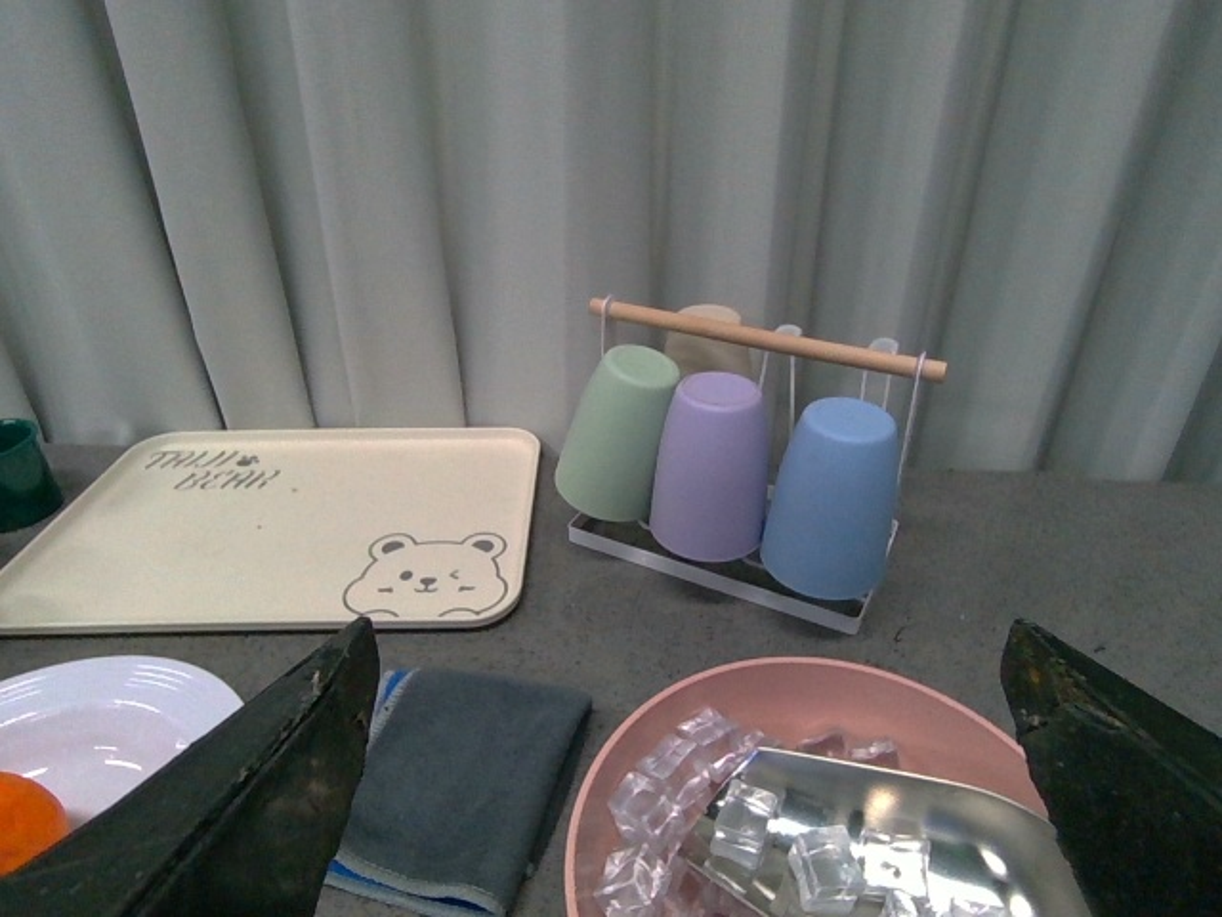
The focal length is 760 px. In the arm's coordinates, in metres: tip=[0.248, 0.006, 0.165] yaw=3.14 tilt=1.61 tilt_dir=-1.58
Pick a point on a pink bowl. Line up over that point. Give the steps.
Pink bowl: pixel (791, 698)
Where the gripper would land: below the image
Error right in the image ≈ 0.071 m
Error up in the image ≈ 0.187 m
Image right, in the arm's axes = (cos(yaw), sin(yaw)) = (cos(3.14), sin(3.14)) = (-1.000, 0.002)
Image up, in the arm's axes = (-sin(yaw), cos(yaw)) = (-0.002, -1.000)
Move = error right × image right + error up × image up = 0.071 × (-1.000, 0.002) + 0.187 × (-0.002, -1.000) = (-0.071, -0.187) m
Goal = tip + move = (0.248, 0.006) + (-0.071, -0.187) = (0.177, -0.181) m
Distance to move = √((-0.071)² + (-0.187)²) = 0.200 m
Lined up to begin with (within 0.02 m)? 0.200 ≥ 0.02, so no
